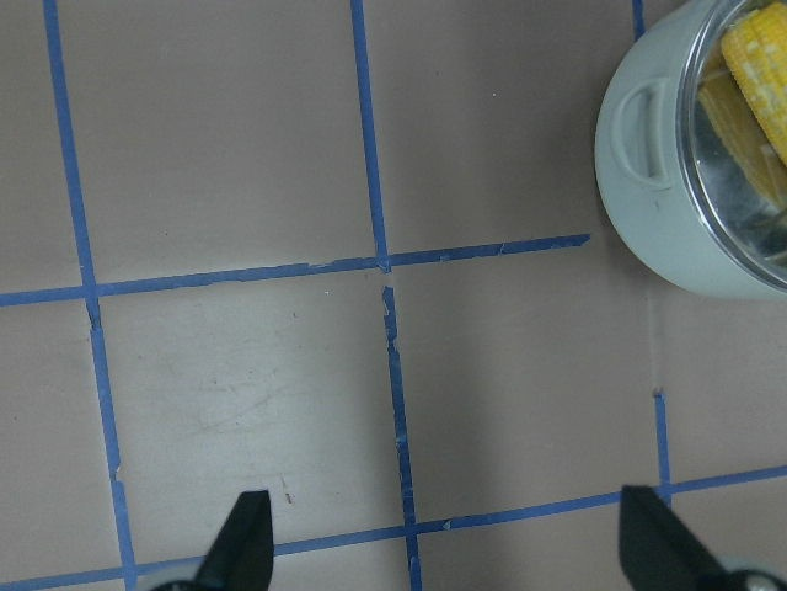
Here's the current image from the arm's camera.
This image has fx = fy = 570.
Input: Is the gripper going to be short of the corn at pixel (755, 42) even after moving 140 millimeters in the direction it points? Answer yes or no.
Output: yes
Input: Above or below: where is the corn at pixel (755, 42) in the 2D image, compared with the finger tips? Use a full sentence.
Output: The corn at pixel (755, 42) appears above the finger tips in the 2D image.
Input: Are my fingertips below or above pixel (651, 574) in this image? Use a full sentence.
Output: In the image, the fingertips are above pixel (651, 574).
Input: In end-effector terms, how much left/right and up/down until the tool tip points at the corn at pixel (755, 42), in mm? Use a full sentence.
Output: The in-plane displacement between the gripper axis and the corn at pixel (755, 42) amounts to 250 millimeters right and 216 millimeters up.
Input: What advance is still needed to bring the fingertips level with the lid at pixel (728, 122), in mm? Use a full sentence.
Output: The gripper's remaining advance to be level with the lid at pixel (728, 122) is 325 millimeters.
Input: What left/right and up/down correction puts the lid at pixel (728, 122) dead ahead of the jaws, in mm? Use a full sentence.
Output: Depth aside, aligning with the lid at pixel (728, 122) needs a move of 261 millimeters right and 168 millimeters up.
